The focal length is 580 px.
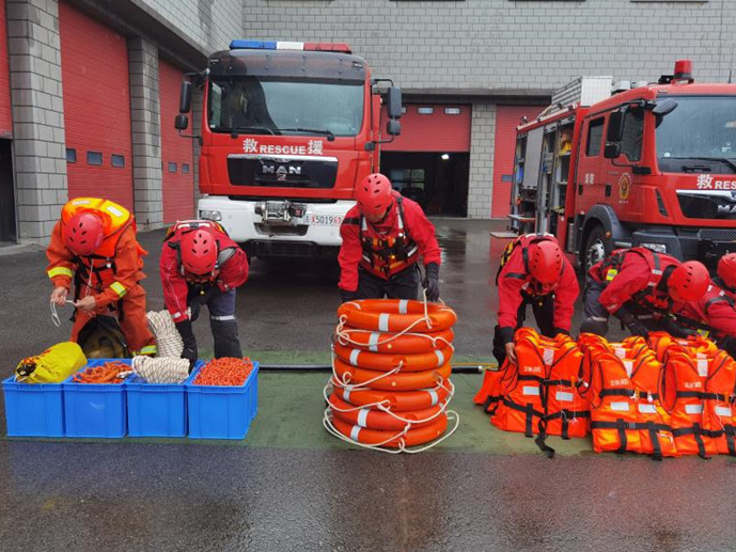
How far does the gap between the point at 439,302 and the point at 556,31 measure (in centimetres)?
2177

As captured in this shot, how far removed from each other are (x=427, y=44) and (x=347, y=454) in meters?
21.8

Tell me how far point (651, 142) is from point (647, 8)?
1832 centimetres

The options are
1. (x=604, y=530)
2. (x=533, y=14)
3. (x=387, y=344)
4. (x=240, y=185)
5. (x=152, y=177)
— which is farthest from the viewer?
(x=533, y=14)

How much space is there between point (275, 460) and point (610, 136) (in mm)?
6779

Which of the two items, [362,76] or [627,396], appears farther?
[362,76]

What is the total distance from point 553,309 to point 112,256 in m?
3.61

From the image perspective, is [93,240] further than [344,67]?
No

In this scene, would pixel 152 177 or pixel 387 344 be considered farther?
pixel 152 177

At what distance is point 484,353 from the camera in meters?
6.19

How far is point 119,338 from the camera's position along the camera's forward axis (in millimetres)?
4853

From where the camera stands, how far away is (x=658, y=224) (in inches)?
301

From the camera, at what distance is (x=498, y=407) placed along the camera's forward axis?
4.40 metres

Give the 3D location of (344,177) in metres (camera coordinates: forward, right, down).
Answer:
(8.35, -0.34, -1.40)

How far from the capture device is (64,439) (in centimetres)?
393

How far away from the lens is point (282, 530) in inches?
119

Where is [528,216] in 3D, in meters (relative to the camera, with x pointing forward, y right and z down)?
(13.34, 3.66, -1.36)

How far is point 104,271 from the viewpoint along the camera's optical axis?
4.68 metres

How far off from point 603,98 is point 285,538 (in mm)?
9691

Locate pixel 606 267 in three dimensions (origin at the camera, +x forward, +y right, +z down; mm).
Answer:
(5377, 2191, -79)

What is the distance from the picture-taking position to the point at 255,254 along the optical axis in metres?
8.55

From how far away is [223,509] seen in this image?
125 inches

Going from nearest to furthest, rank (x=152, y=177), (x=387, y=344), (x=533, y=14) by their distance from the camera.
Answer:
1. (x=387, y=344)
2. (x=152, y=177)
3. (x=533, y=14)
